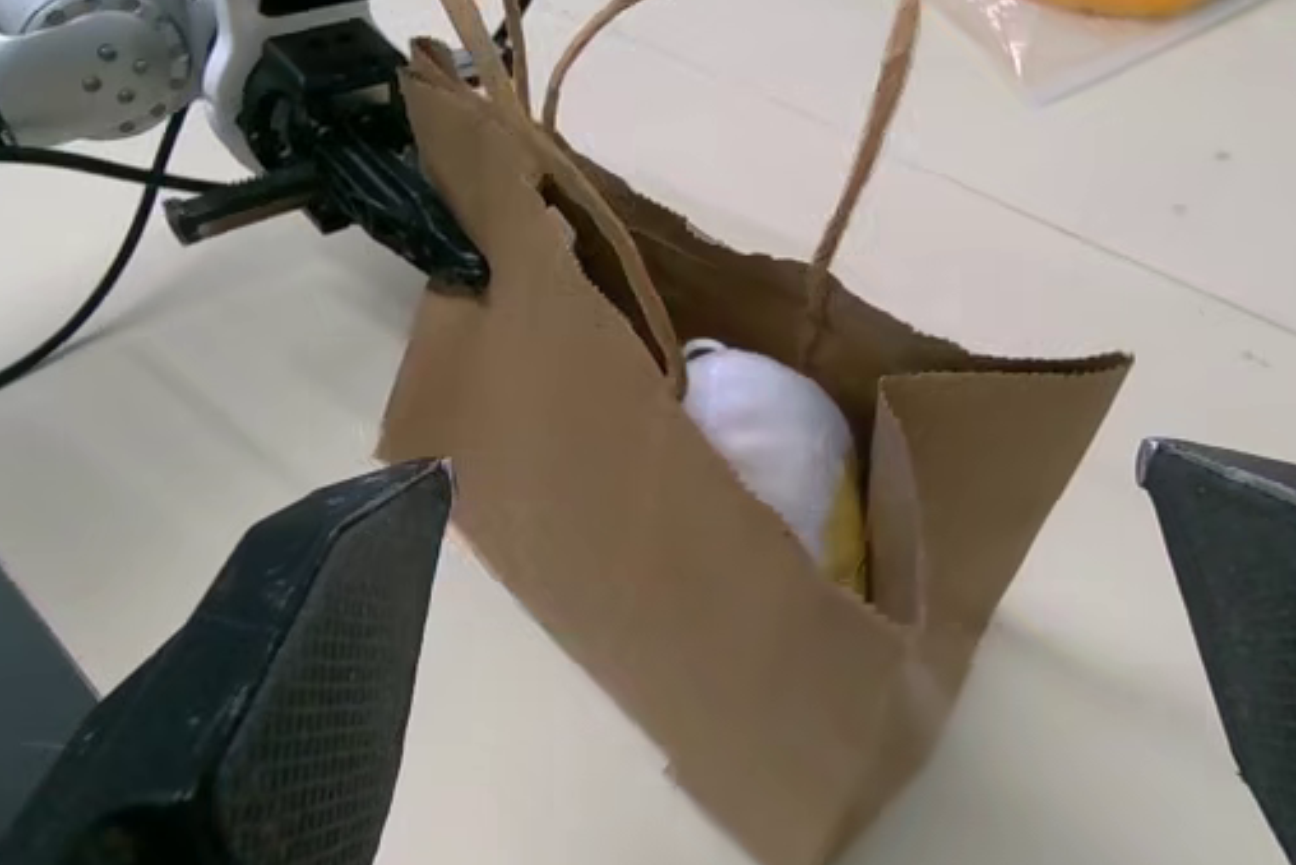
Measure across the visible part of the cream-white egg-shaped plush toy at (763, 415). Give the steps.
Real span ≈ 5.4 cm
Edges: (694, 339), (863, 524)
Span in pixels = √((863 − 694)² + (524 − 339)²) = 251 px
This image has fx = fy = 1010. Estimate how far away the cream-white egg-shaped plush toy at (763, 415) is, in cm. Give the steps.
Depth = focal length × real span ÷ span in pixels = 1010 × 5.4 ÷ 251 = 21.7 cm
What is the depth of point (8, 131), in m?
0.32
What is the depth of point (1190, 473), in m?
0.09
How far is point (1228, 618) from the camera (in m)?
0.09
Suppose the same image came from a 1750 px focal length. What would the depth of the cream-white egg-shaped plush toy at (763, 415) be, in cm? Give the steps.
Depth = focal length × real span ÷ span in pixels = 1750 × 5.4 ÷ 251 = 37.6 cm
